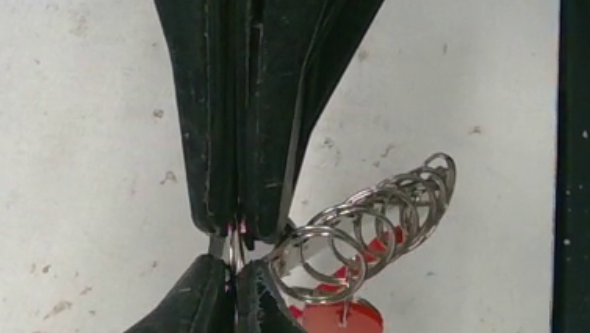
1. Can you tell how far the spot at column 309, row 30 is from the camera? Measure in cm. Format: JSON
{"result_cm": 12.3}
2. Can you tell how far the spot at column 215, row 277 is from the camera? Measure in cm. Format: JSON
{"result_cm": 12.4}
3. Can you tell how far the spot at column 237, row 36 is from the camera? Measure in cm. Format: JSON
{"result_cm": 12.5}
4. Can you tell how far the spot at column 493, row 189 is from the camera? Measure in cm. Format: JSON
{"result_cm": 31.8}
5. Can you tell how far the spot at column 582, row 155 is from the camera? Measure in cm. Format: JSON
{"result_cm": 32.6}
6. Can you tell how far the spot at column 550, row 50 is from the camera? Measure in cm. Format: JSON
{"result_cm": 35.4}
